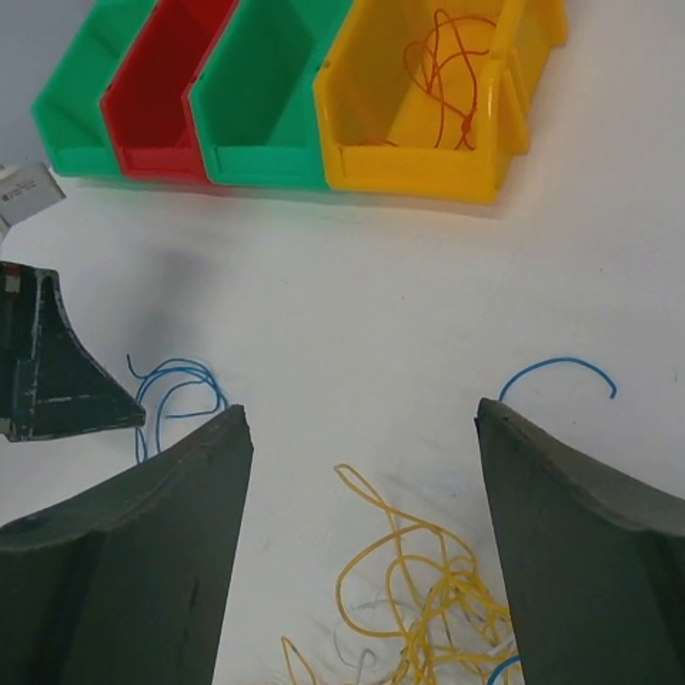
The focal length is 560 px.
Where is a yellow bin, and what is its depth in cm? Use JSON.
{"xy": [427, 82], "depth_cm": 40.9}
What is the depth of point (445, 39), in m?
0.418
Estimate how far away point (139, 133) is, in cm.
50.3
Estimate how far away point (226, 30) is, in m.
0.423
